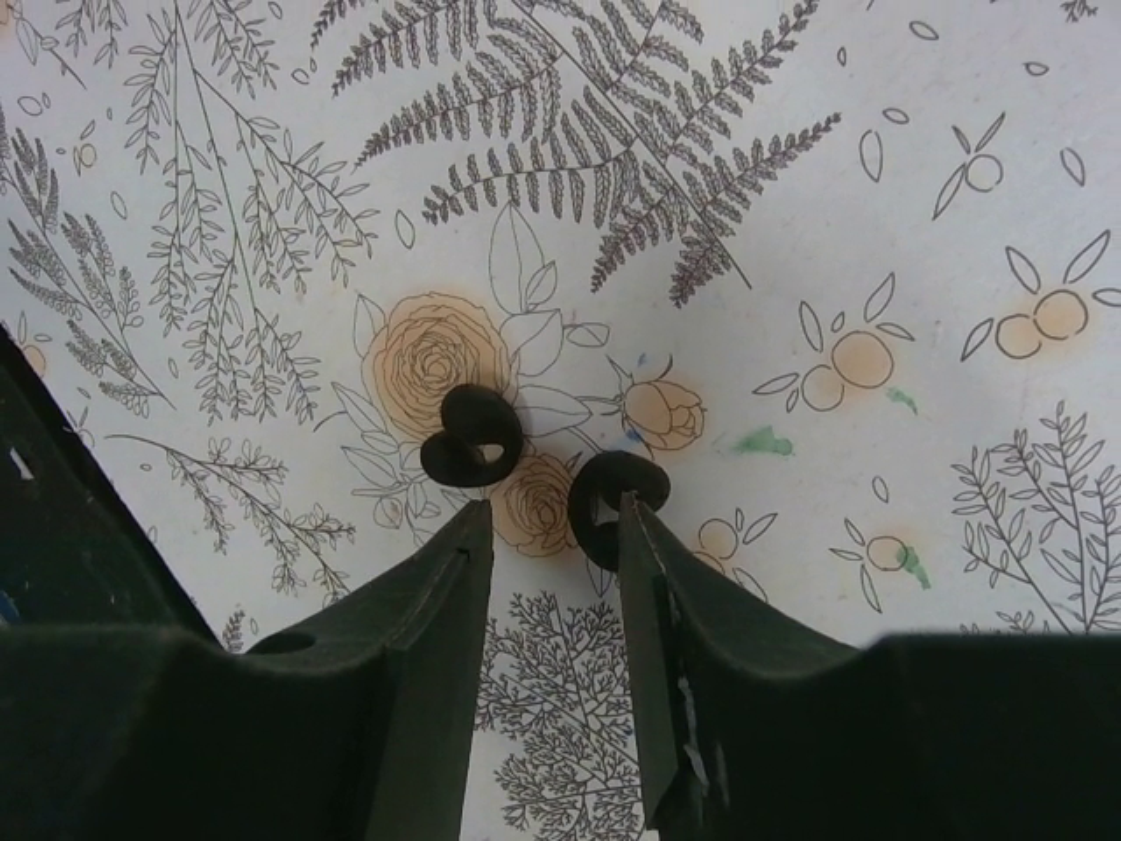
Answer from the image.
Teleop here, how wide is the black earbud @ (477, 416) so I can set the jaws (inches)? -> 0.8 inches, roughly.
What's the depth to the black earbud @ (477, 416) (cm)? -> The depth is 16.1 centimetres.
